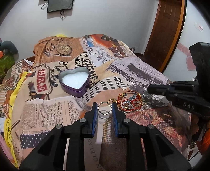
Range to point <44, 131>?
11.9 cm
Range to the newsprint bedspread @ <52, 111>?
16.1 cm
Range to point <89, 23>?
105.5 cm
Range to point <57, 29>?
88.2 cm
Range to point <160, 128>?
10.3 cm
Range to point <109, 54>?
45.3 cm
